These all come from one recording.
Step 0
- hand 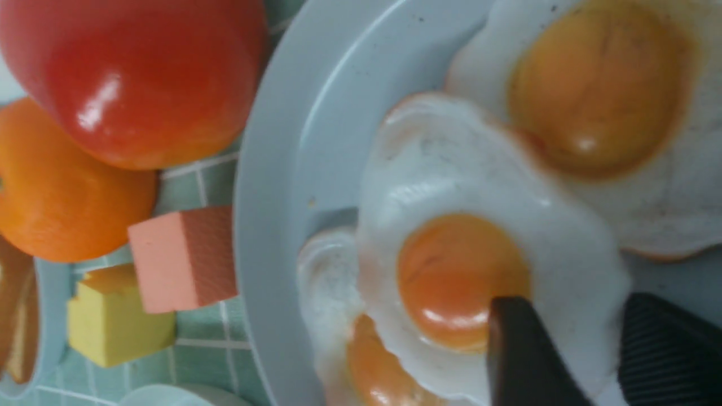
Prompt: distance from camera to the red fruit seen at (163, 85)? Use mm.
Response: 145 millimeters.

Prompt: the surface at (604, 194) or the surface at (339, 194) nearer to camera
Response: The surface at (604, 194).

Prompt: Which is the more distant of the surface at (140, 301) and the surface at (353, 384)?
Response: The surface at (140, 301).

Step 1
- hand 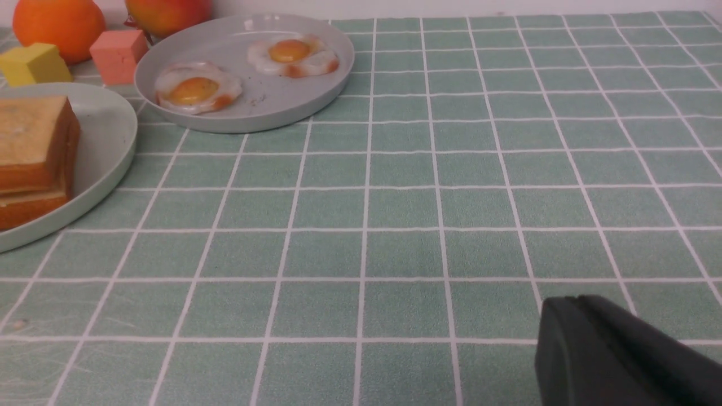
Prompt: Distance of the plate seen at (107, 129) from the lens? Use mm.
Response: 393 millimeters.

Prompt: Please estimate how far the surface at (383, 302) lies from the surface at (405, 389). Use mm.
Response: 50 millimeters.

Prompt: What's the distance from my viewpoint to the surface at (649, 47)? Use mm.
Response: 474 millimeters.

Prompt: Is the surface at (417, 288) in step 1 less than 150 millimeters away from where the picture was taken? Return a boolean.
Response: False

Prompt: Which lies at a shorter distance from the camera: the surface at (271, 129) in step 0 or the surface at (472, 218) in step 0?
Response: The surface at (472, 218) in step 0.

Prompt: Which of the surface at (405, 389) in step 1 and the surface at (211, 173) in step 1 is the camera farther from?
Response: The surface at (211, 173) in step 1.

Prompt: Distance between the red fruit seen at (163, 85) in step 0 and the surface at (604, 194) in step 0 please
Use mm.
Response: 120 millimeters.

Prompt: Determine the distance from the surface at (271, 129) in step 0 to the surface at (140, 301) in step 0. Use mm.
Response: 117 millimeters.

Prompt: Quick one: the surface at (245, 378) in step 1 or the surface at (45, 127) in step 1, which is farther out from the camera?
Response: The surface at (45, 127) in step 1.

